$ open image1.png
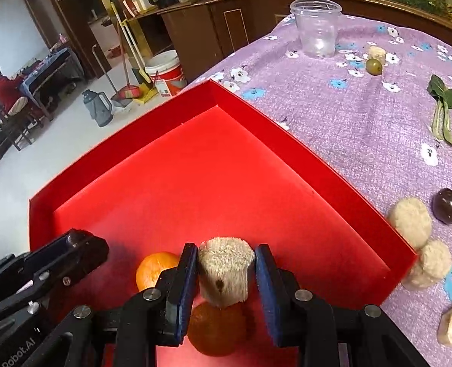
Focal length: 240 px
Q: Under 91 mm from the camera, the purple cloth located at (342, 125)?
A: No.
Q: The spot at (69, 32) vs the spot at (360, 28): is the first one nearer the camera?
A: No.
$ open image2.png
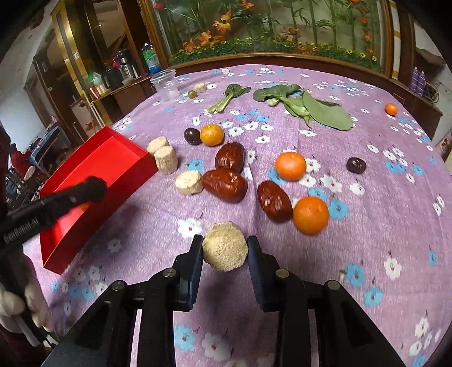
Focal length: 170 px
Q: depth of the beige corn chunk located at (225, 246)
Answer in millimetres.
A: 107 mm.
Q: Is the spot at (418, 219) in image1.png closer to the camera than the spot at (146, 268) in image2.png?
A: Yes.
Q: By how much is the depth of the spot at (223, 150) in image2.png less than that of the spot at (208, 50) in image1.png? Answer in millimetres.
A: 1132 mm.
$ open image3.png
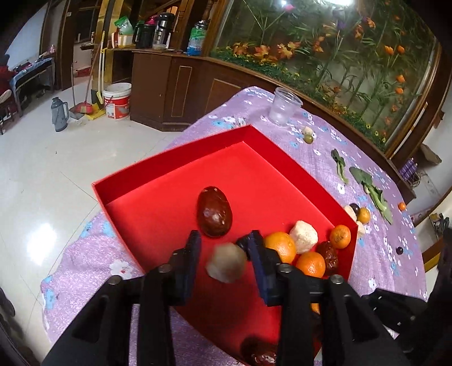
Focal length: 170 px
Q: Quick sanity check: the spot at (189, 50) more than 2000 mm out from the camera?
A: No.
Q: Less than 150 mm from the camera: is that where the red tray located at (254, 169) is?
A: No.
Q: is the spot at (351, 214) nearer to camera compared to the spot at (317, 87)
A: Yes.
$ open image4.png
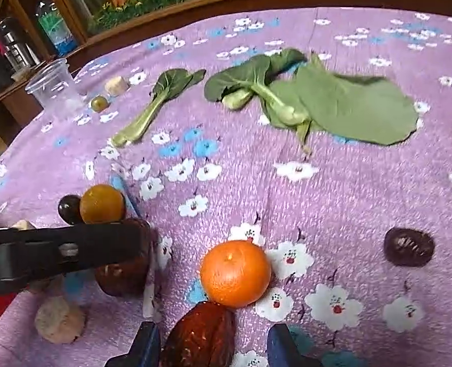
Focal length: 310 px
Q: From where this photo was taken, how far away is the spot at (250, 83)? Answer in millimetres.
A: 293 mm.
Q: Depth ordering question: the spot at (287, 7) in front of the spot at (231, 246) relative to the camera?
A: No.
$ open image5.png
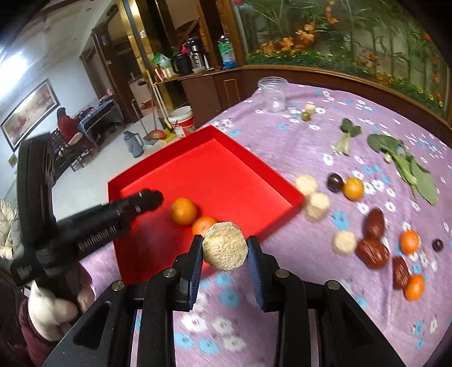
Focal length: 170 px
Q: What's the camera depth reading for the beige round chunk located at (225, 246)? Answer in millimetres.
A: 107 mm.
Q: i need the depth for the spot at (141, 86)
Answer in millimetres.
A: 3472 mm.
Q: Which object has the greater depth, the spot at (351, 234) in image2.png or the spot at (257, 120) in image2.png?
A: The spot at (257, 120) in image2.png.
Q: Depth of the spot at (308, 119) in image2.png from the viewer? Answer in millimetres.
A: 240 mm.
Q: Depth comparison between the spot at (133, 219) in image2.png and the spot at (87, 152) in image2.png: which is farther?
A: The spot at (87, 152) in image2.png.
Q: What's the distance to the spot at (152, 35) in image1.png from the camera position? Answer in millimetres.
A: 1647 mm.
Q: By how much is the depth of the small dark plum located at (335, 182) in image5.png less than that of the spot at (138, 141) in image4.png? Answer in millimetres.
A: 93 mm.
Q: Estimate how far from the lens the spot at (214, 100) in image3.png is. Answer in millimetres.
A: 1298 mm.
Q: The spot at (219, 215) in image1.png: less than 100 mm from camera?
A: No.
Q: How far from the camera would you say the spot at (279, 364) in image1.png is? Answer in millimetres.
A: 103 mm.
